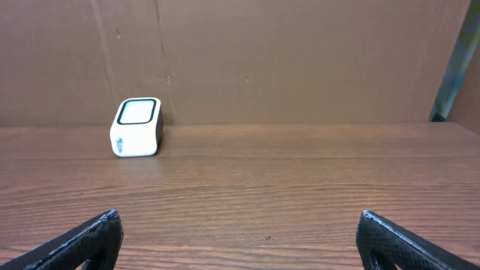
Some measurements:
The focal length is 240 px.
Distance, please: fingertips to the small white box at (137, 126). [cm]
44.2
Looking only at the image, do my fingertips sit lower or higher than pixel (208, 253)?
higher
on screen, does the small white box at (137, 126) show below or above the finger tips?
above
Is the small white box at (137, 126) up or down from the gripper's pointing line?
down
